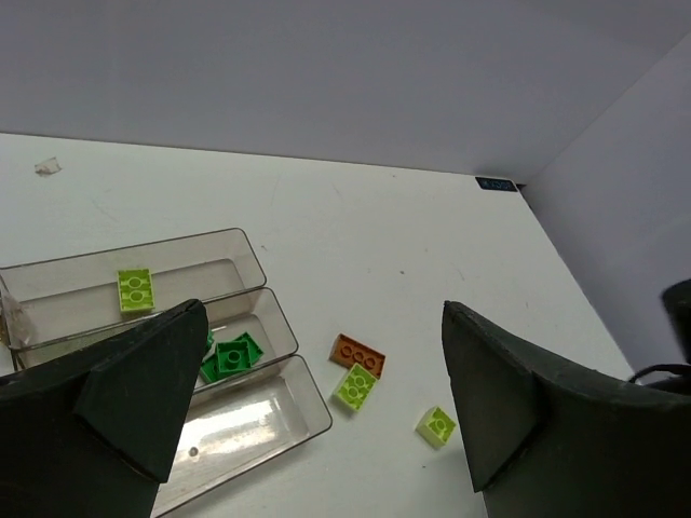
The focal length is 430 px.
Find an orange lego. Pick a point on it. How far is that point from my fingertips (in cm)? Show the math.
Where the fingertips would meet: pixel (322, 310), depth ≈ 14.9 cm
Orange lego: pixel (349, 353), depth ≈ 50.4 cm
Forward = object depth - fingertip depth = 50.4 - 14.9 = 35.5 cm
Right of the fingertips ≈ 1.9 cm
Down from the fingertips ≈ 9.1 cm
Distance = √(forward² + right² + down²) = √(35.5² + 1.9² + 9.1²) = 36.7 cm
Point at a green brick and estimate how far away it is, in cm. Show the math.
Position in the image: (435, 426)
Opposite edges: (424, 415), (449, 439)
Size in pixels = √((449 - 424)² + (439 - 415)²) = 35 px
Physical size ≈ 4.0 cm
Distance from the camera = focal length × physical size / size in pixels = 430 × 4.0 / 35 = 49.1 cm
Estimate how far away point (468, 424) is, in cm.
11.8
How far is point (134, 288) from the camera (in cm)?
42.9
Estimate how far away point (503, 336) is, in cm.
10.6
